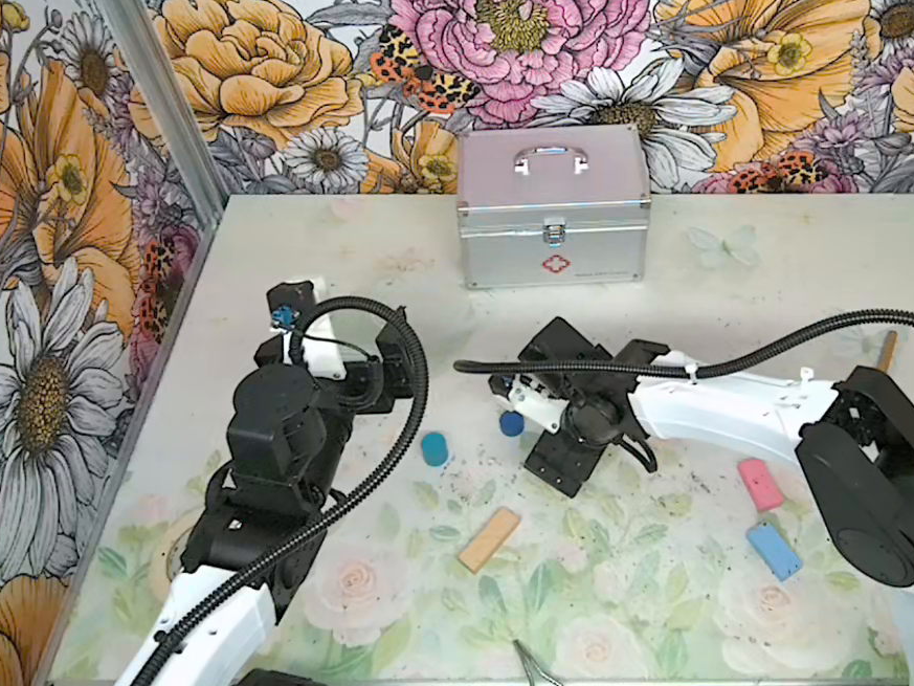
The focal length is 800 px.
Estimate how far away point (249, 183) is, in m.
1.245
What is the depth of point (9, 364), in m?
0.805
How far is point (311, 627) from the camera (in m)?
0.832
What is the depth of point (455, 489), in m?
0.928
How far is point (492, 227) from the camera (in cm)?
103.2
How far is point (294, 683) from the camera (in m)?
0.682
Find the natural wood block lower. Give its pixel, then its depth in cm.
(483, 545), 87.6 cm
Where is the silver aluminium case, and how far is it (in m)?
(548, 209), 1.035 m
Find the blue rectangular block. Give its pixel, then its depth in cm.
(785, 568), 85.6 cm
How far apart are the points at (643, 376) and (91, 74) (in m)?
0.749
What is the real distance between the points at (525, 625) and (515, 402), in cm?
23.2
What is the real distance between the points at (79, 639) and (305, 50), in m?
0.732
